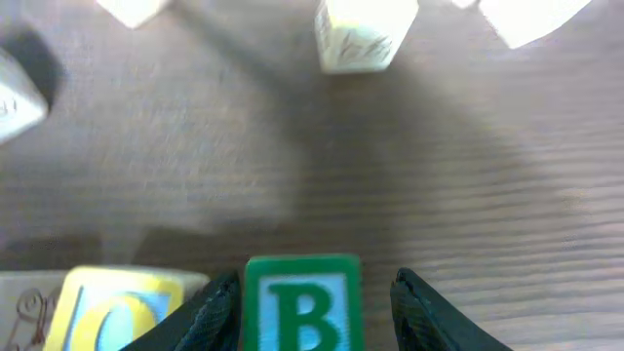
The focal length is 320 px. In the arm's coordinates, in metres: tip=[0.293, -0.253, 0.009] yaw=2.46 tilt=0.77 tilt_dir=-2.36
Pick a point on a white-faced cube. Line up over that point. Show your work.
White-faced cube: pixel (22, 101)
Spot straight below the gripper: (311, 287)
Offset right in the image ≈ -0.102 m
Offset up in the image ≈ 0.060 m
Image right, in the arm's axes = (cos(yaw), sin(yaw)) = (cos(2.46), sin(2.46)) = (-0.777, 0.630)
Image up, in the arm's axes = (-sin(yaw), cos(yaw)) = (-0.630, -0.777)
Move = offset right × image right + offset up × image up = -0.102 × (-0.777, 0.630) + 0.060 × (-0.630, -0.777) = (0.041, -0.111) m
Target = tip + move = (0.293, -0.253) + (0.041, -0.111) = (0.334, -0.364) m
Distance to move = √(0.041² + (-0.111)²) = 0.118 m
Lined up already (within 0.02 m)? 0.118 ≥ 0.02, so no
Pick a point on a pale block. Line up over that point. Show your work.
Pale block: pixel (137, 16)
Spot straight below the gripper: (311, 287)
Offset right in the image ≈ -0.074 m
Offset up in the image ≈ 0.107 m
Image right, in the arm's axes = (cos(yaw), sin(yaw)) = (cos(2.46), sin(2.46)) = (-0.777, 0.630)
Image up, in the arm's axes = (-sin(yaw), cos(yaw)) = (-0.630, -0.777)
Move = offset right × image right + offset up × image up = -0.074 × (-0.777, 0.630) + 0.107 × (-0.630, -0.777) = (-0.010, -0.130) m
Target = tip + move = (0.293, -0.253) + (-0.010, -0.130) = (0.283, -0.383) m
Distance to move = √((-0.010)² + (-0.130)²) = 0.130 m
Lined up already (within 0.02 m)? 0.130 ≥ 0.02, so no
